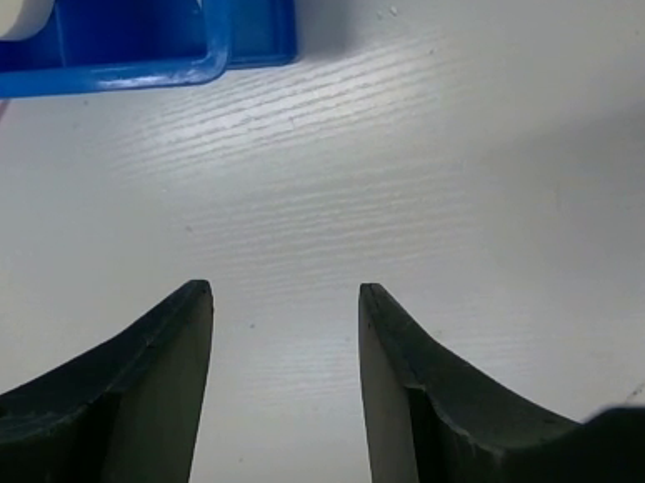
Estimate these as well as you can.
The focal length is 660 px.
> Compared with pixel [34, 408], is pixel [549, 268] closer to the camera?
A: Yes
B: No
B
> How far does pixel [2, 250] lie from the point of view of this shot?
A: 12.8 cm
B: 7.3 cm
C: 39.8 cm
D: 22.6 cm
C
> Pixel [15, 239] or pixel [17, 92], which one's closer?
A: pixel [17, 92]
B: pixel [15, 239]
A
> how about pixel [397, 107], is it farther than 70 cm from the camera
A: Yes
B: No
B
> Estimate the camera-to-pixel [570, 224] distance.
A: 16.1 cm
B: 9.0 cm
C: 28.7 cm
C
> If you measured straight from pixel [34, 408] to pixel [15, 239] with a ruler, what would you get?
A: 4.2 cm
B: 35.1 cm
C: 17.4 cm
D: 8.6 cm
B
